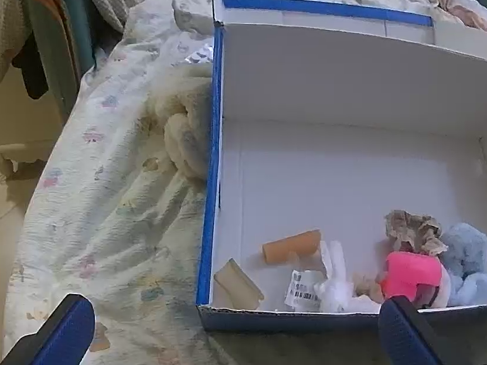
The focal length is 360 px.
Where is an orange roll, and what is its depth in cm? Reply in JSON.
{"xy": [290, 246], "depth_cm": 30.2}
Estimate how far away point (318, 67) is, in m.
0.315
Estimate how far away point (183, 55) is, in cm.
56.9
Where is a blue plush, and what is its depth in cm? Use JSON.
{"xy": [468, 263], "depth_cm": 27.5}
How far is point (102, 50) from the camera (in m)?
0.581
